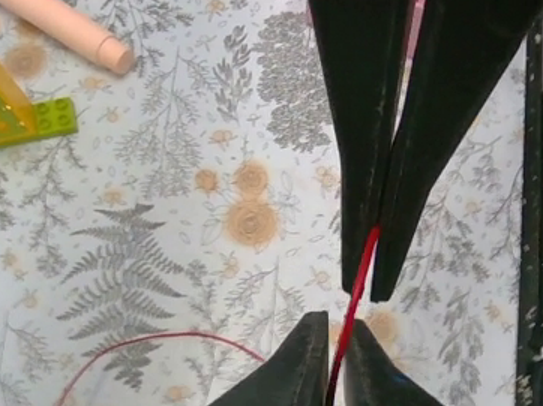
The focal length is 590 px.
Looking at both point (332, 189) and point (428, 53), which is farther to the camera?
point (332, 189)

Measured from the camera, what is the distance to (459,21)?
97mm

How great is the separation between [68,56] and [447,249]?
39.2 cm

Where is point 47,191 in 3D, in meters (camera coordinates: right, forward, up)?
(-0.190, 0.530, 0.009)

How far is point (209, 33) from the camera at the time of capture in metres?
0.59

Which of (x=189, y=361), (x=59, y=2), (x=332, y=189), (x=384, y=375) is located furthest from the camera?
(x=59, y=2)

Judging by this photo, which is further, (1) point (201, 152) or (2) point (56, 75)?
(2) point (56, 75)

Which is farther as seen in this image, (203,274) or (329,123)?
(329,123)

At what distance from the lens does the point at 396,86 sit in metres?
0.11

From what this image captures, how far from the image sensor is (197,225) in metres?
0.51

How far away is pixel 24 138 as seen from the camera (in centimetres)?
54.1

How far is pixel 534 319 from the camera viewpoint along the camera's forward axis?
0.47 meters

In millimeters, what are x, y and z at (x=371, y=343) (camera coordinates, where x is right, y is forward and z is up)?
(21, 118, -29)

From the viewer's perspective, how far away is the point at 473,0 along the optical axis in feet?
0.31

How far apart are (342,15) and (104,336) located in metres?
0.42

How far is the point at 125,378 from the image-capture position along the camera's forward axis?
46.4cm

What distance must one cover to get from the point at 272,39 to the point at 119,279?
0.27 metres

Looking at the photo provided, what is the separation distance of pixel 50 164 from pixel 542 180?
0.44 metres

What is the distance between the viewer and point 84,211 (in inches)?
20.52

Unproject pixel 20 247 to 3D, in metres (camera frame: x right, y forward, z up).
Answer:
(-0.206, 0.511, -0.038)

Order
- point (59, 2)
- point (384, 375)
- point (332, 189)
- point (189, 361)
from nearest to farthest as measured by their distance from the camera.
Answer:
point (384, 375)
point (189, 361)
point (332, 189)
point (59, 2)

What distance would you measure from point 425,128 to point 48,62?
0.54 meters

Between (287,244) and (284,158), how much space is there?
8.2 cm
